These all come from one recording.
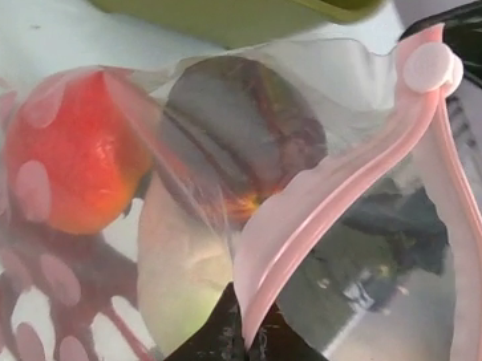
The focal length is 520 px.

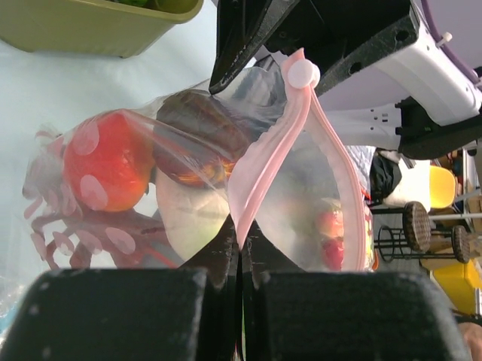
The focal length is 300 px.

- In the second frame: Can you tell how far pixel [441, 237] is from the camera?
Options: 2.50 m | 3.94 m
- 2.50 m
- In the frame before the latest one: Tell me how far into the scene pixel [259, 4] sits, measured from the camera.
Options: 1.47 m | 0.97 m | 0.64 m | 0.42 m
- 0.42 m
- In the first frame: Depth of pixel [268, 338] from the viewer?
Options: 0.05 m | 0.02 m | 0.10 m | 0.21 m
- 0.10 m
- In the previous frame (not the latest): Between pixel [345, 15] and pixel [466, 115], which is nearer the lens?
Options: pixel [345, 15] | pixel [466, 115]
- pixel [345, 15]
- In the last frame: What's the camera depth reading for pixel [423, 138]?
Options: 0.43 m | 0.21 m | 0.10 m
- 0.43 m
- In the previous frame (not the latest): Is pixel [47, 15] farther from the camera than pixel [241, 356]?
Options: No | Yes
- Yes
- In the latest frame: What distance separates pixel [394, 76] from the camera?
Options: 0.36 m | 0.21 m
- 0.36 m
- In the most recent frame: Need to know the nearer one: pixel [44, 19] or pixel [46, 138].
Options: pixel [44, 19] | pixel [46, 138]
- pixel [44, 19]
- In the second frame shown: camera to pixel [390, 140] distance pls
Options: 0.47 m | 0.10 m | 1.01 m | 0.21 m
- 0.47 m
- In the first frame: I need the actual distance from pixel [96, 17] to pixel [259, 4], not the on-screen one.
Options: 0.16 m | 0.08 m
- 0.16 m
